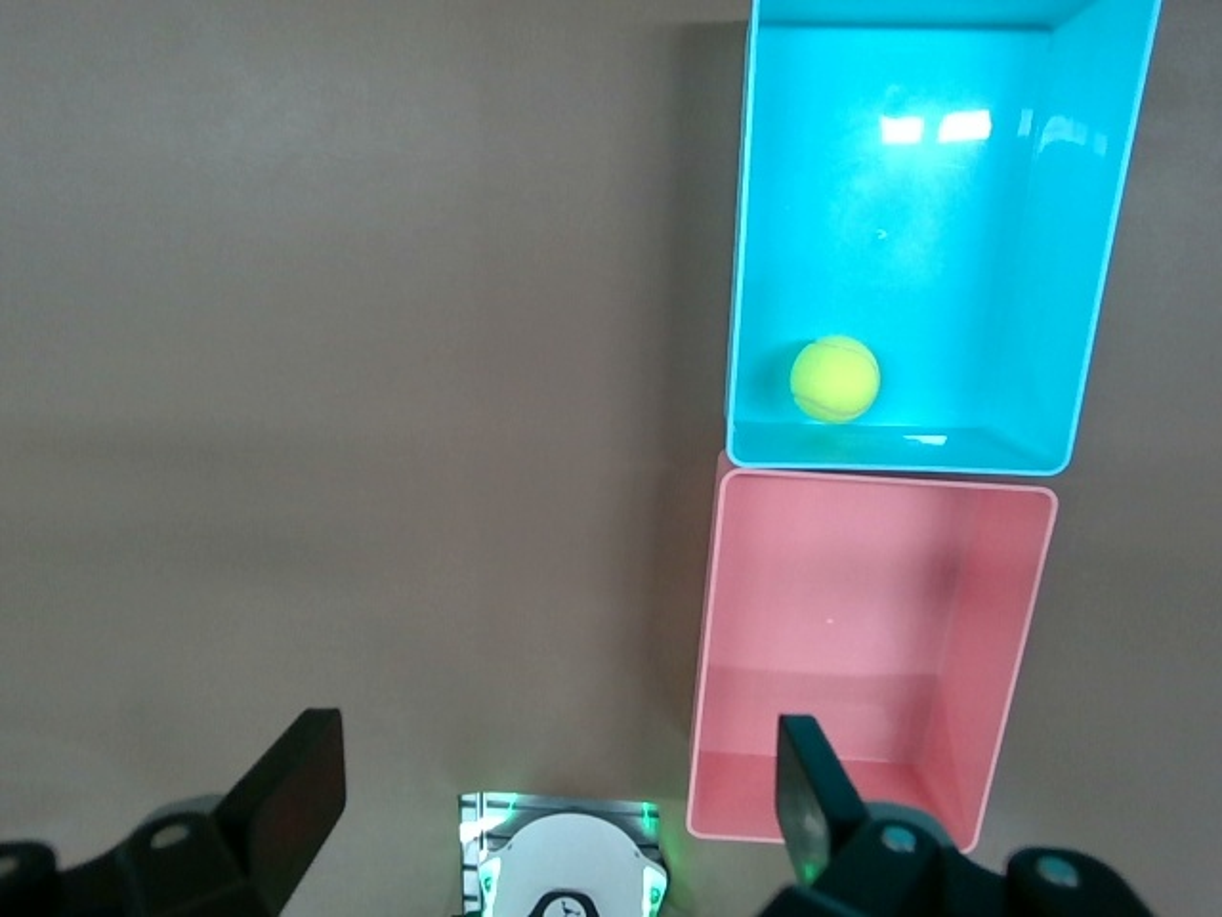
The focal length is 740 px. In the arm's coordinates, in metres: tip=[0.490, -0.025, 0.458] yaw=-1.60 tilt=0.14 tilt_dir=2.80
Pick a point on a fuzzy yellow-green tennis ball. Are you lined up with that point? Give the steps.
Fuzzy yellow-green tennis ball: at (833, 381)
Going straight down, the gripper lands at: (620, 395)
Gap right in the picture ≈ 0.157 m
Gap up in the picture ≈ 0.021 m
Picture right, in the arm's axes = (cos(yaw), sin(yaw)) = (cos(-1.60), sin(-1.60)) = (-0.029, -1.000)
Picture up, in the arm's axes = (-sin(yaw), cos(yaw)) = (1.000, -0.029)
Move = gap right * picture right + gap up * picture up = 0.157 * (-0.029, -1.000) + 0.021 * (1.000, -0.029) = (0.016, -0.158) m
New position = tip + move = (0.490, -0.025) + (0.016, -0.158) = (0.506, -0.183) m
Distance to move = sqrt(0.016^2 + (-0.158)^2) = 0.159 m
Lined up (within 0.02 m)? 0.159 >= 0.02, so no
